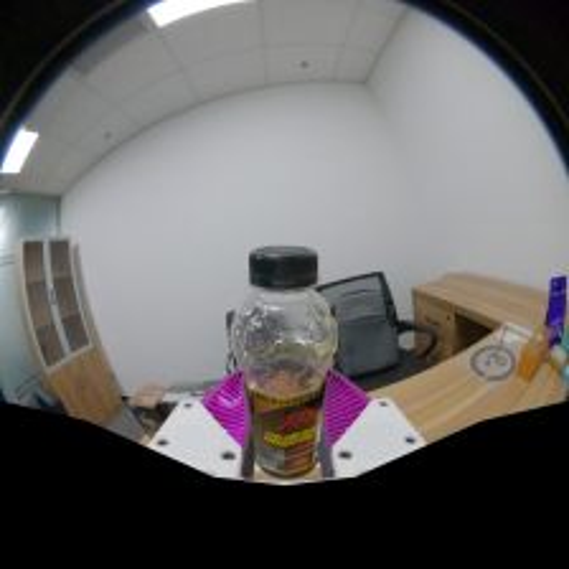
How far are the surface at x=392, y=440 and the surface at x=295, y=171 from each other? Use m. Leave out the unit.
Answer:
1.67
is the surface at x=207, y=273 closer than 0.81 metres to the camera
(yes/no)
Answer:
No.
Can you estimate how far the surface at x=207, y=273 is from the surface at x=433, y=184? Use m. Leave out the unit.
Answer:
1.82
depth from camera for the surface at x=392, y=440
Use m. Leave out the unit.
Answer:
0.06
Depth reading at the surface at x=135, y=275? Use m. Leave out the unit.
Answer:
1.56
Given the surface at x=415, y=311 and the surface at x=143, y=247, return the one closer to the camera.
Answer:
surface at x=415, y=311
